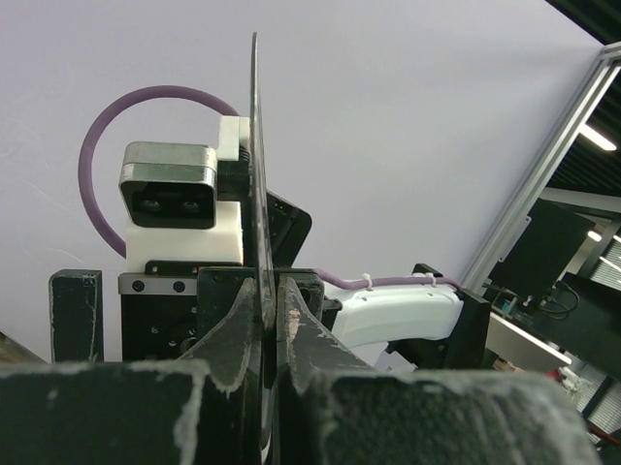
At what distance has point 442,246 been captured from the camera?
0.812 m

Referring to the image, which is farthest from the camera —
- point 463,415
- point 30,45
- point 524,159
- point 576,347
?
point 576,347

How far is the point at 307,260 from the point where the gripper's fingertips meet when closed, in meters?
0.612

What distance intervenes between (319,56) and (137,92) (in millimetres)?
304

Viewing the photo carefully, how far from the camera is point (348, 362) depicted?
0.078 metres

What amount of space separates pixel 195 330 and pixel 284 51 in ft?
1.921

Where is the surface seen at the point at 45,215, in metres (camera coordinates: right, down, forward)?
(-0.440, -0.028, 0.659)

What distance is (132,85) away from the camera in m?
0.650

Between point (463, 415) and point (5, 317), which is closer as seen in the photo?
point (463, 415)

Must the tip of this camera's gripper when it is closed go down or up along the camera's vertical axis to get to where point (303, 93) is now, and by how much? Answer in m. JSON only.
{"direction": "up", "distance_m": 0.253}

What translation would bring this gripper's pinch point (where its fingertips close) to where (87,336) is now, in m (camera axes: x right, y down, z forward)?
(-0.088, 0.029, 0.035)

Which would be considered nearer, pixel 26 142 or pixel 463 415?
pixel 463 415

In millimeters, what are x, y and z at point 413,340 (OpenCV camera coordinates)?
(120, 127, 501)

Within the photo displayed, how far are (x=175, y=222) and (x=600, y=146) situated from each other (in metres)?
4.506

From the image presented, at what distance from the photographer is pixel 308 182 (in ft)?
2.414

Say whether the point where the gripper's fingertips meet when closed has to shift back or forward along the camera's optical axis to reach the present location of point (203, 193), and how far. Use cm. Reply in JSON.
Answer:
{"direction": "forward", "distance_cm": 4.5}

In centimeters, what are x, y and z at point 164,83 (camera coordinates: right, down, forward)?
(-23.6, -24.1, 66.0)

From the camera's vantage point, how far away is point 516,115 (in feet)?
2.594

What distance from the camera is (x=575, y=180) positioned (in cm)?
462.0

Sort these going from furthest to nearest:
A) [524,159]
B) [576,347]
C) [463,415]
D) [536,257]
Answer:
[576,347] → [536,257] → [524,159] → [463,415]

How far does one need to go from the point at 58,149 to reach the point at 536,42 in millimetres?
841

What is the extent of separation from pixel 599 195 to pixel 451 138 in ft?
15.373

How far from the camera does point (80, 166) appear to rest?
654 millimetres

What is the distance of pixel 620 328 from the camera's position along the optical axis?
390.2cm

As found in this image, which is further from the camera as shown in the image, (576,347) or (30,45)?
(576,347)

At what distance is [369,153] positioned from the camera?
74.8 cm

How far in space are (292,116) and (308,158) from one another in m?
0.075
